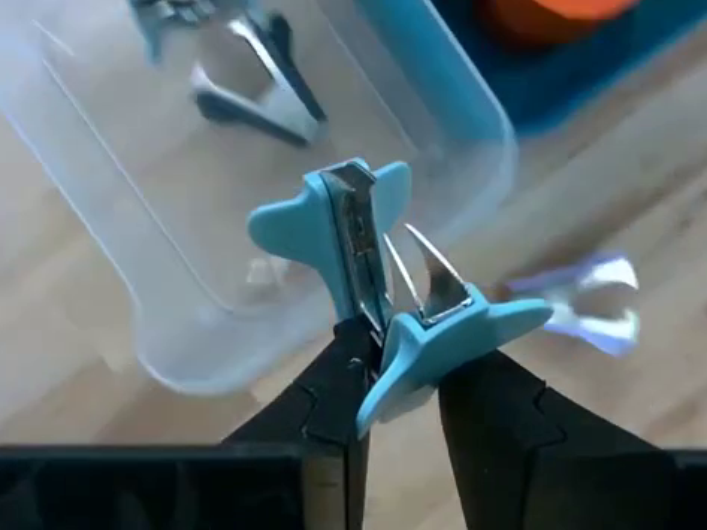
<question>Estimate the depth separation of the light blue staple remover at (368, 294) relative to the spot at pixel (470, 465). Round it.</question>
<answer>3 centimetres</answer>
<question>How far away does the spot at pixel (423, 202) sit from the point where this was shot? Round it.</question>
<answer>23 centimetres</answer>
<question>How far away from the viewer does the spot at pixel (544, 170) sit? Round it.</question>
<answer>23 centimetres</answer>
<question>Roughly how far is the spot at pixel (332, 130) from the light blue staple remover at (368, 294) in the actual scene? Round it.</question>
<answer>15 centimetres</answer>
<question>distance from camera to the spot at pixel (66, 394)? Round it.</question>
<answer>23 centimetres</answer>
